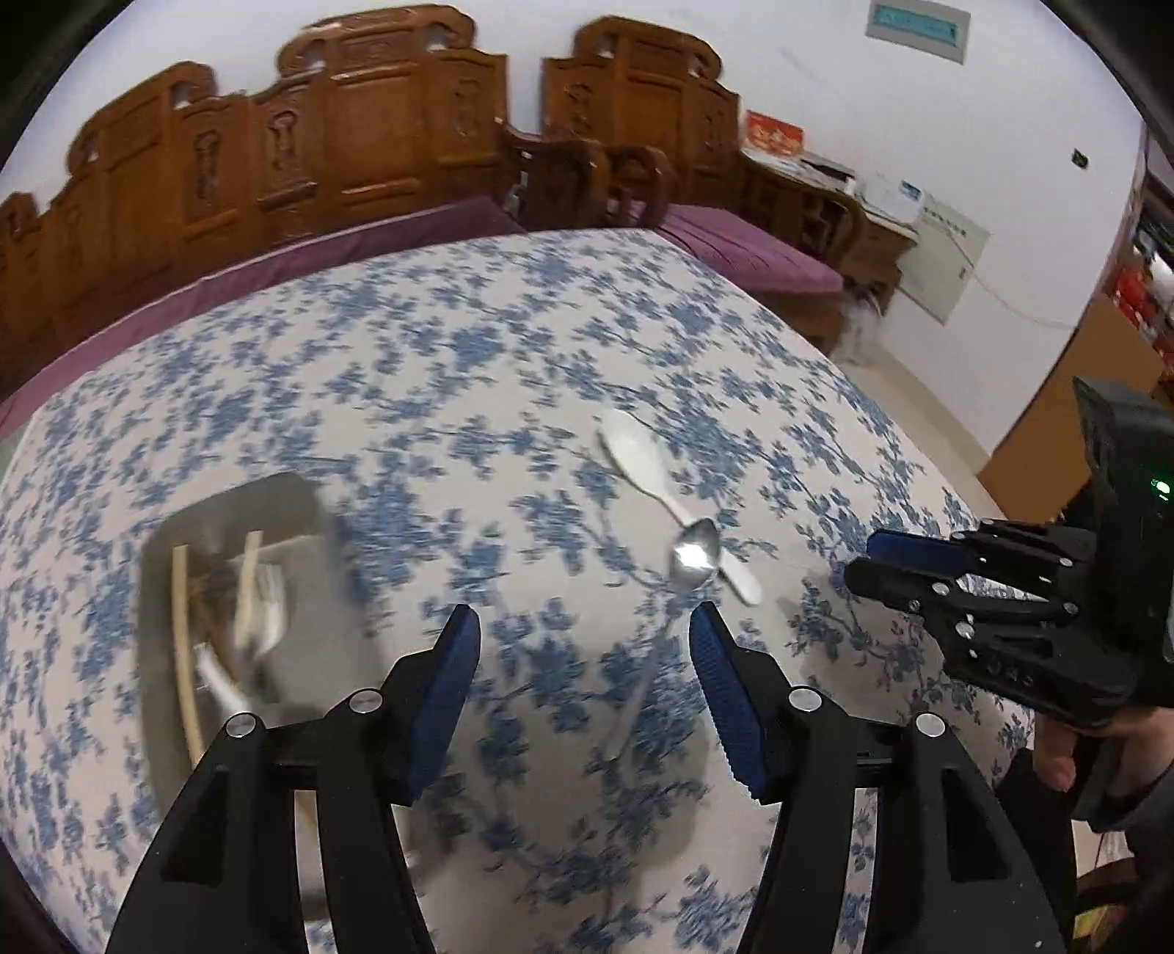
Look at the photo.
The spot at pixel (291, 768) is 5.4 inches above the table.
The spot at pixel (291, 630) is 0.0 inches above the table.
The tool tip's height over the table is 3.7 inches.
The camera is 8.6 inches above the table.
